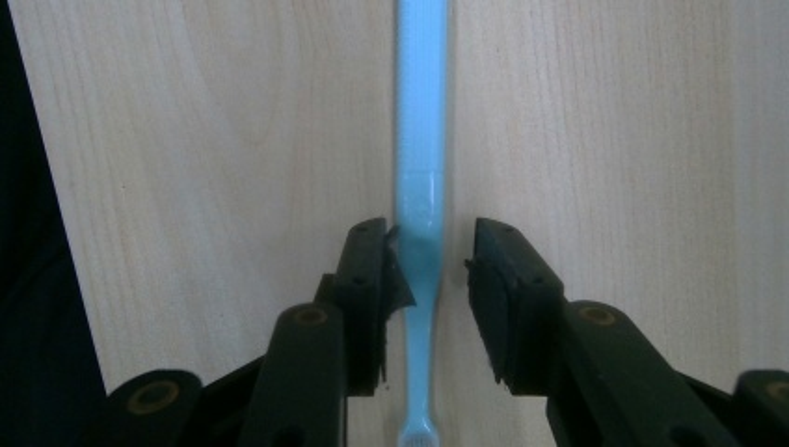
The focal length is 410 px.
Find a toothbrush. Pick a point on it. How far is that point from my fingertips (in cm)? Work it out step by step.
Where the fingertips would meet: pixel (425, 247), depth ≈ 11.2 cm
Toothbrush: pixel (412, 161), depth ≈ 11.4 cm
Forward = object depth - fingertip depth = 11.4 - 11.2 = 0.2 cm
Right of the fingertips ≈ -0.4 cm
Down from the fingertips ≈ -2.4 cm
Distance = √(forward² + right² + down²) = √(0.2² + (-0.4)² + (-2.4)²) = 2.4 cm
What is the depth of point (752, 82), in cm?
10.8
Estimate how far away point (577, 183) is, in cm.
11.4
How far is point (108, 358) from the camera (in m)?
0.131
